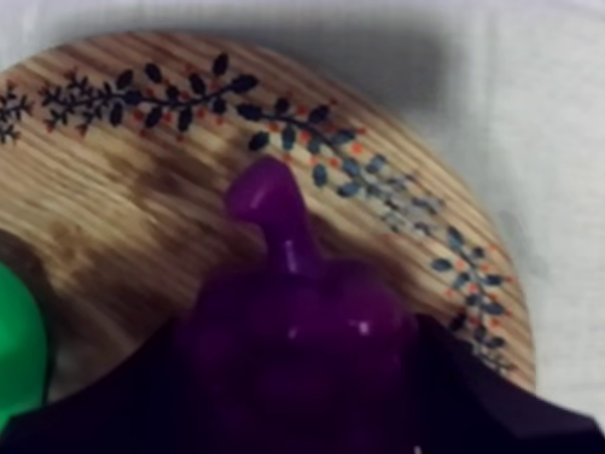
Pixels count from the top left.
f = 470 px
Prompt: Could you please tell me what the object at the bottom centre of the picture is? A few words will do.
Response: A shiny purple object with a stem

Prompt: From the viewpoint of this shot, is the spot at column 178, row 239 under 40 cm away? Write 1 for yes and 0 for no.
Response: 1

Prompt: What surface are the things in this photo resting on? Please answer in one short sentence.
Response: They are on a round wooden board with a leafy printed border, which lies on a whitish cloth.

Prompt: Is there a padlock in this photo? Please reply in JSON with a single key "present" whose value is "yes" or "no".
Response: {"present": "no"}

